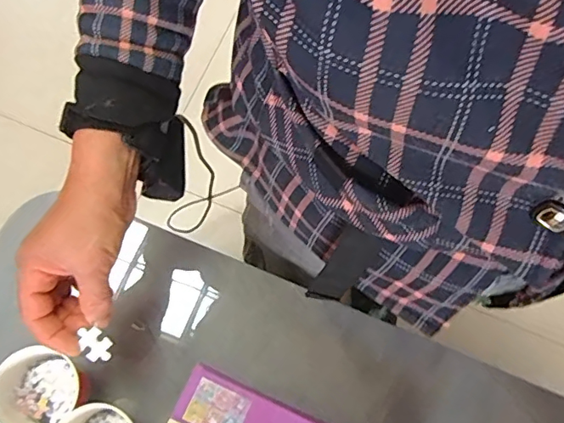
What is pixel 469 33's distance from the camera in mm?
181

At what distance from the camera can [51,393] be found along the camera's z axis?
0.458 metres

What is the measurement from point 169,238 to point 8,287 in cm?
17.2

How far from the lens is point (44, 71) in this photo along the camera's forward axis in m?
1.628

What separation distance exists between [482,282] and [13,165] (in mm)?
1241

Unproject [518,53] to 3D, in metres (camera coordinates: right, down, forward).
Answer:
(0.084, -0.056, 0.181)

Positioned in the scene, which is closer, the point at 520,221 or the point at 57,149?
the point at 520,221

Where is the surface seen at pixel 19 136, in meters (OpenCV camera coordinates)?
(-0.697, -0.200, 1.324)

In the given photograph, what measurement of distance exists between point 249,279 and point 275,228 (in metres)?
0.071

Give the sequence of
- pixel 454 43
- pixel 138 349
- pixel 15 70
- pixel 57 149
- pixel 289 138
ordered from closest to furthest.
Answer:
pixel 454 43 < pixel 289 138 < pixel 138 349 < pixel 57 149 < pixel 15 70

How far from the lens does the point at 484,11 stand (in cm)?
17.4

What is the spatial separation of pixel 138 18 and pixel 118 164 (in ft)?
0.342

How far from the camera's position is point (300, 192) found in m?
0.396

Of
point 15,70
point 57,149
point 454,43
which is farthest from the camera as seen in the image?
point 15,70

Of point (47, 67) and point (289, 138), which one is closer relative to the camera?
point (289, 138)

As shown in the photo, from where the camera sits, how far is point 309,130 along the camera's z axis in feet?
0.951

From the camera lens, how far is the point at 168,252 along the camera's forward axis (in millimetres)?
550

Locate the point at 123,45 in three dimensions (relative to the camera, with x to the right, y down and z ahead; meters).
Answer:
(-0.112, -0.117, 0.351)

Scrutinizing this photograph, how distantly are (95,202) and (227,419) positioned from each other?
9.81 inches

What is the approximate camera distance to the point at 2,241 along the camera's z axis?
1.779 feet

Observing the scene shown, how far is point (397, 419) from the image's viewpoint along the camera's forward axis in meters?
0.542

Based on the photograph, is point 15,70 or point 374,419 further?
point 15,70

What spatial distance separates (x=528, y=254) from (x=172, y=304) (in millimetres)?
383
